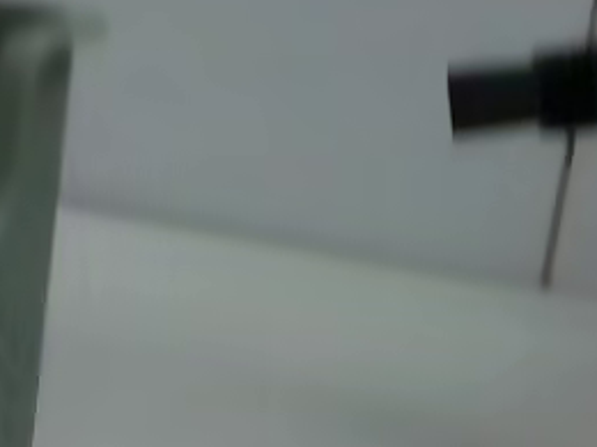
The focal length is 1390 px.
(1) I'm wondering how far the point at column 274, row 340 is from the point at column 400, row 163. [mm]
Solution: 200
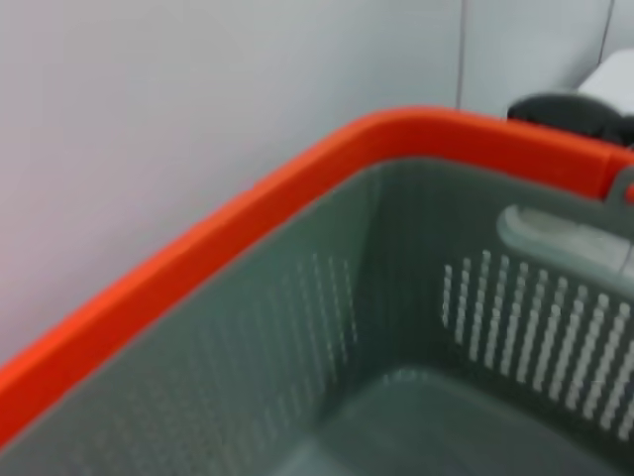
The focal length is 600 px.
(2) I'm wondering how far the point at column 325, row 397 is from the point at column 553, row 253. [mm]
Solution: 163
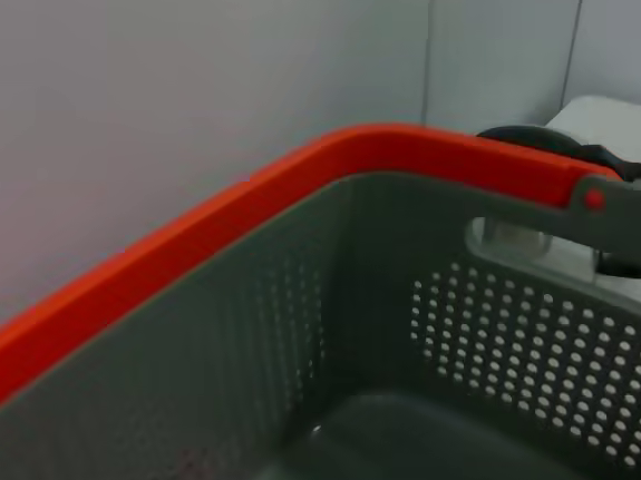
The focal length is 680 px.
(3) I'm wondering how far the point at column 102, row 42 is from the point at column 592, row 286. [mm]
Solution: 253
